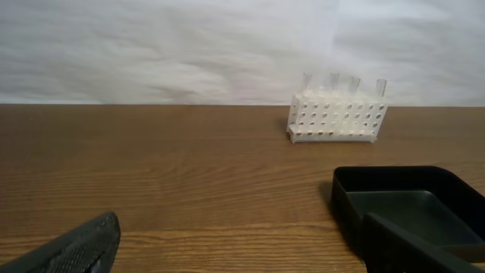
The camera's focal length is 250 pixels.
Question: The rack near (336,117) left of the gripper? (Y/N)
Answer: N

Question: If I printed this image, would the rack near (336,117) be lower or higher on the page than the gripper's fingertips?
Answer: Higher.

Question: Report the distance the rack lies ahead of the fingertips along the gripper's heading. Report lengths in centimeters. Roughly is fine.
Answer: About 37 centimeters.

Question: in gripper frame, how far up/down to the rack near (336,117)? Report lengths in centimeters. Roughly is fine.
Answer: 10 centimeters down.

